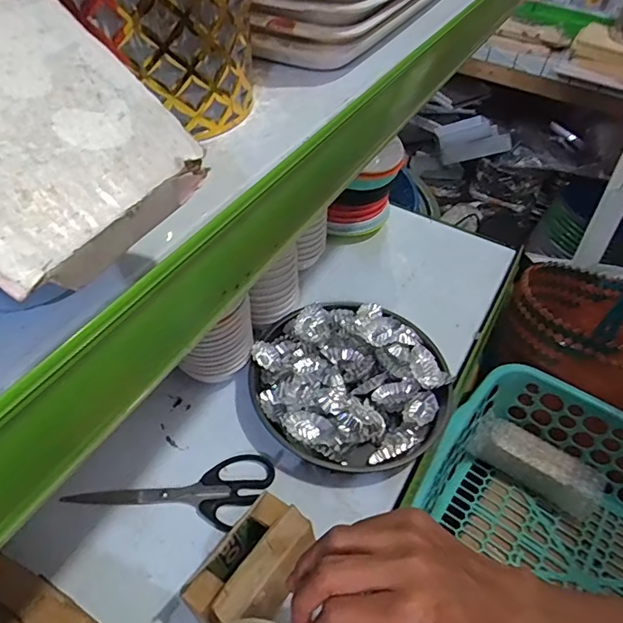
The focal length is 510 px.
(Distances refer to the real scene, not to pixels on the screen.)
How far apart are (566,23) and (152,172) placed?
2.117m

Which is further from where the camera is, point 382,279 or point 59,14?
point 382,279

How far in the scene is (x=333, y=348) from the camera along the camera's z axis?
1.845 ft

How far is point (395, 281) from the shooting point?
0.725 m

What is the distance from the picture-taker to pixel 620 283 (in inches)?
31.57

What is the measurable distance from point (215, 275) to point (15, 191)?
3.47 inches

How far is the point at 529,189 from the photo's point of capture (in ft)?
6.093

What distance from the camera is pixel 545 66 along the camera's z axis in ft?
5.953

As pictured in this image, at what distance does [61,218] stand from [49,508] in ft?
1.430

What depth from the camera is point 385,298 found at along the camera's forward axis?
2.317 ft

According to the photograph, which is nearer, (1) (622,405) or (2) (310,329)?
(2) (310,329)

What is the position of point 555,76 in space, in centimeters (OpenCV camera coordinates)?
(85.8, -82.6, 179.8)

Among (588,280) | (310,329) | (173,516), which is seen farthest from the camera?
(588,280)

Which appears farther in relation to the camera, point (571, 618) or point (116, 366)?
point (571, 618)

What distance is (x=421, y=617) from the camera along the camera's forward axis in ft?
0.852

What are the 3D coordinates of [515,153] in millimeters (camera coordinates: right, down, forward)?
(754, -584, 1895)

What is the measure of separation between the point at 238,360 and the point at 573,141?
2.288m

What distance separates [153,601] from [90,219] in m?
0.407

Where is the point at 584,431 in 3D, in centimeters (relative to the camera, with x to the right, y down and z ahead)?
(37.7, 16.5, 70.7)

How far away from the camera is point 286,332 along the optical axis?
1.957 ft

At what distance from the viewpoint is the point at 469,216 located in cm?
121.8

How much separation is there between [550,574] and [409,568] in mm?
513

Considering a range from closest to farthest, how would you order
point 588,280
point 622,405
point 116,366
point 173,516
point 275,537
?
point 116,366
point 275,537
point 173,516
point 622,405
point 588,280
